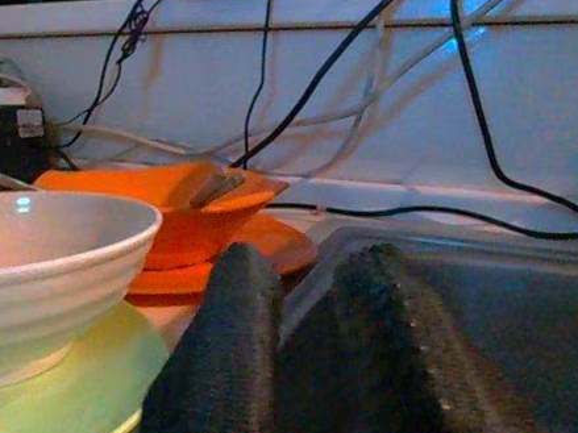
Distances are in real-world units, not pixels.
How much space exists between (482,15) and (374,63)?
10.9 cm

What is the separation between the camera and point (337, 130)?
0.551 m

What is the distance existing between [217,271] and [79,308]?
13.1 centimetres

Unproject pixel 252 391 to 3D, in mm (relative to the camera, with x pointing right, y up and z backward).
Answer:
(-4, -20, -61)

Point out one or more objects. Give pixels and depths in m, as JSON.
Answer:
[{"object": "orange bowl", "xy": [181, 213], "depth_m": 0.323}]

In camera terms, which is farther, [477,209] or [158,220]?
[477,209]

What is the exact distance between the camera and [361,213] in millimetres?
541

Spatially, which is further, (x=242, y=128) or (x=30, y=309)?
(x=242, y=128)

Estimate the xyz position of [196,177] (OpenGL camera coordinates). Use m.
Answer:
(-0.082, 0.035, -0.467)

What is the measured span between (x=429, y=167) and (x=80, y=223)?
1.173 ft

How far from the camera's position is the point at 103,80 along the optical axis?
2.105 ft

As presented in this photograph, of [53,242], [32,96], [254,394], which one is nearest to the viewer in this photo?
[254,394]

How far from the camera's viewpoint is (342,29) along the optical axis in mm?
522

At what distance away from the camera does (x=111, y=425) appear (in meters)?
0.178

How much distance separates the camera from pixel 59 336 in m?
0.198

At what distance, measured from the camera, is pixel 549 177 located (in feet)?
1.592

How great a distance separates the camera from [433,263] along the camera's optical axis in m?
0.440

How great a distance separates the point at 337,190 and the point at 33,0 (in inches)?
19.52
